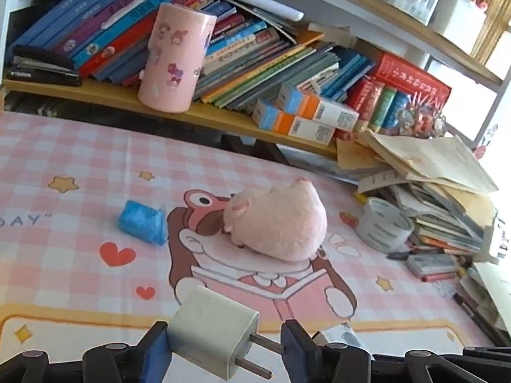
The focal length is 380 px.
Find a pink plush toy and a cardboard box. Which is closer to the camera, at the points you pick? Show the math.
Pink plush toy: pixel (283, 224), depth ≈ 38.0 cm
Cardboard box: pixel (308, 106), depth ≈ 62.6 cm
Depths: 38.0 < 62.6
Answer: pink plush toy
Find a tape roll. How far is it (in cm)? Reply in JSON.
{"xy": [385, 228], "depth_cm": 49.7}
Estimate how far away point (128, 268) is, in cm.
33.5
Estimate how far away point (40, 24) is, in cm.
50.2
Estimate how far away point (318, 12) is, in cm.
63.4
